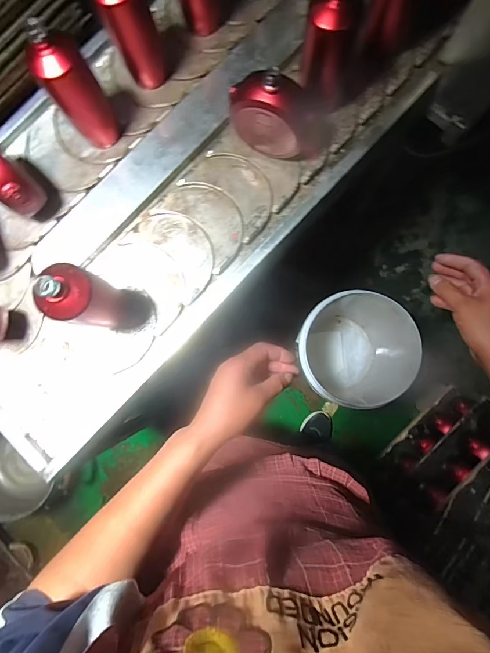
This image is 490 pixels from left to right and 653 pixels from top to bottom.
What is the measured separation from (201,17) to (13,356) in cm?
70.8

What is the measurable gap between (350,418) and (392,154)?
972 millimetres

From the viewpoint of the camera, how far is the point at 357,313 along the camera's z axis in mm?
1283

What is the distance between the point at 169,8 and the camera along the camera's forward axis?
27.10 inches

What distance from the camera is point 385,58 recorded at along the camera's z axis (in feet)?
2.08

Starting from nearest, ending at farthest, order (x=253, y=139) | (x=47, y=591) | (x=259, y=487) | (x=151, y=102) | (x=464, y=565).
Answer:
1. (x=47, y=591)
2. (x=259, y=487)
3. (x=253, y=139)
4. (x=151, y=102)
5. (x=464, y=565)

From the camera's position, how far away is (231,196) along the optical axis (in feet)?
2.12

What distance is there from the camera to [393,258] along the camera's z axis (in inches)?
52.02

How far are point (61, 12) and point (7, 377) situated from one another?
1.32 m

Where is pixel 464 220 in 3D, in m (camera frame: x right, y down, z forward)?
(0.836, -0.406, 1.342)

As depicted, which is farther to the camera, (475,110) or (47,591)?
(475,110)

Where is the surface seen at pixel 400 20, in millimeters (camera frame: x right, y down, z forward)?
(267, -525, 602)

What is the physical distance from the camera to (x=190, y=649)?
18.2 centimetres

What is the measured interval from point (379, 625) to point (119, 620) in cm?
14.2

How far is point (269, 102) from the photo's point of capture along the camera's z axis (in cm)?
53.2

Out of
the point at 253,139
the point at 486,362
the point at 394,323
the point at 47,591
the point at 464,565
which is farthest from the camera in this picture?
the point at 394,323

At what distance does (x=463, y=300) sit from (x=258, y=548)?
0.34 metres

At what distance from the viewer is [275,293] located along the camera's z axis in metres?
1.01

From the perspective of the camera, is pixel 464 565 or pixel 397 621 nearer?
pixel 397 621

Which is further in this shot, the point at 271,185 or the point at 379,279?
the point at 379,279

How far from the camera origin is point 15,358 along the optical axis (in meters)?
0.64

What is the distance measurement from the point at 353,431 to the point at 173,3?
1.40 metres

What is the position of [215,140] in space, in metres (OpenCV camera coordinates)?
(-0.056, -0.350, 0.662)
